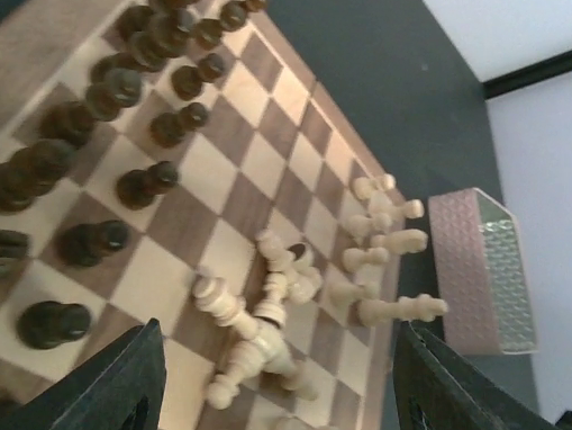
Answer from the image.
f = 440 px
closer: the spot at pixel (x=563, y=252) or the spot at pixel (x=274, y=249): The spot at pixel (x=274, y=249)
camera-to-spot at pixel (x=403, y=373) distance: 90 mm
nearer of the spot at pixel (x=359, y=202) and the spot at pixel (x=210, y=37): The spot at pixel (x=210, y=37)
